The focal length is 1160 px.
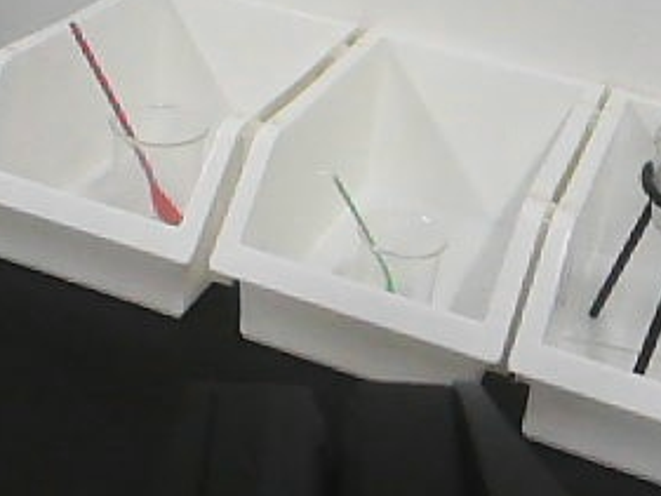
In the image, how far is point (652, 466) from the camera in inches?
22.04

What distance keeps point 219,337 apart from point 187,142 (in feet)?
0.395

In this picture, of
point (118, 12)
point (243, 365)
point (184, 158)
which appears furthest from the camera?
point (118, 12)

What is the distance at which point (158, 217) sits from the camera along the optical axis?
26.83 inches

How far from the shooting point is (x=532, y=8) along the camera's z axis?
2.277 feet

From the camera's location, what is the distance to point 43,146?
66.8 centimetres

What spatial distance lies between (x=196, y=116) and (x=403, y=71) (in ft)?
0.457

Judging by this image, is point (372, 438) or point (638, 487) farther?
point (638, 487)

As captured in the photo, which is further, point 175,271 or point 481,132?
point 481,132

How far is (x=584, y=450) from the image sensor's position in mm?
572

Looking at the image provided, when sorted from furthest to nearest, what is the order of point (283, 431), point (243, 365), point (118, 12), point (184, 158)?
point (118, 12)
point (184, 158)
point (243, 365)
point (283, 431)

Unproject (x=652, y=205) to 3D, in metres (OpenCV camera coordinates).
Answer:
(0.155, -0.020, 0.560)

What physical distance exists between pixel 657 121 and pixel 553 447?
0.220 meters

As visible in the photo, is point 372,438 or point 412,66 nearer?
point 372,438

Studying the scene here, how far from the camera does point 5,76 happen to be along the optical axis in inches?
24.66

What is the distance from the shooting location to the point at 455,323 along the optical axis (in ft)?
1.798

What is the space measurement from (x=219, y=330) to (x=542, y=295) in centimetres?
18.0

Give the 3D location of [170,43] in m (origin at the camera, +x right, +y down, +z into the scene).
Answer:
(-0.106, -0.136, 0.762)

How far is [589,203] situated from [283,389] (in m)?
0.500

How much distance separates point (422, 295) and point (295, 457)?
1.708ft

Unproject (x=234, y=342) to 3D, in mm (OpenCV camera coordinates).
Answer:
(-51, 50, 619)

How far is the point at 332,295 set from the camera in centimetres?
56.1

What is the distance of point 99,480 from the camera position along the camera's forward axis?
0.521 meters
